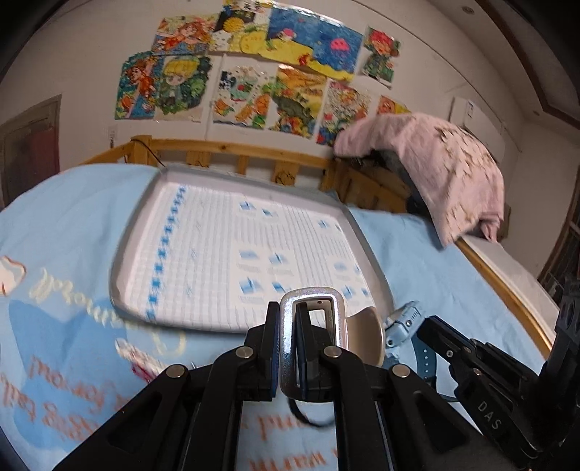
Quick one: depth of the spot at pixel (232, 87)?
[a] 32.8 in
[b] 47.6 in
a

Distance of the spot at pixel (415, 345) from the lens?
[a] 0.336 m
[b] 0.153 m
b

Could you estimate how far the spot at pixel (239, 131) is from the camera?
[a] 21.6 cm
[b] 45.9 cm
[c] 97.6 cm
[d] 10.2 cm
c

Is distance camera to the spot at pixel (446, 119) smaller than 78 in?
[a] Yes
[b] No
a

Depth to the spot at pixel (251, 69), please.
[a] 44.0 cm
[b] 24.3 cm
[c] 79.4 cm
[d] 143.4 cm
c

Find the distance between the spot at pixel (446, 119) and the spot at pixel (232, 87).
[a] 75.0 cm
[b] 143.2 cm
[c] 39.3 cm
b

